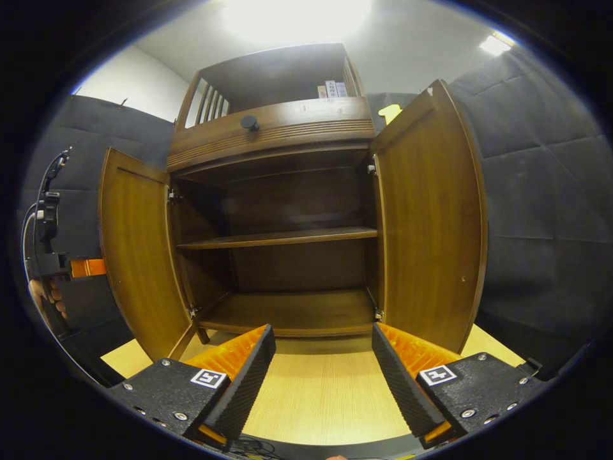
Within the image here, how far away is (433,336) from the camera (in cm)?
21.8

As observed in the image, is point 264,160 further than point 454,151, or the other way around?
point 264,160

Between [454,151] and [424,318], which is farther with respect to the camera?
[424,318]

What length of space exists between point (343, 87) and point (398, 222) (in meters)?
0.716

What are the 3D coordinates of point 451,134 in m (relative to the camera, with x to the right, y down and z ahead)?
(0.153, -0.120, 0.158)

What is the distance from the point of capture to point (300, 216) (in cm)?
76.0

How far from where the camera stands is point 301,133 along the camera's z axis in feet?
1.393

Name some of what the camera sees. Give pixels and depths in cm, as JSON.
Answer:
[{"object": "counter", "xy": [320, 390], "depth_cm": 35.6}, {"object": "round dark knob", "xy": [249, 122], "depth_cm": 39.7}]

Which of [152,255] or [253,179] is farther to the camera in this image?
[253,179]

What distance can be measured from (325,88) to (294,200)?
1.871 ft

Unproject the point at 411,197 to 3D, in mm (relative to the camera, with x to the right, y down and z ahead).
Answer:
(166, -59, 292)

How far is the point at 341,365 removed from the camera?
445mm

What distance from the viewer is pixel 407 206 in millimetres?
313

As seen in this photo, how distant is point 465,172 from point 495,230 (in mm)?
763

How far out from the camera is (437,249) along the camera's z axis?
22.6 cm

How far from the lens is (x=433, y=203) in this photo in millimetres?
229

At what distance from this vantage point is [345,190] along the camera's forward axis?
28.43 inches

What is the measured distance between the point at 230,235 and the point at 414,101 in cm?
77.8
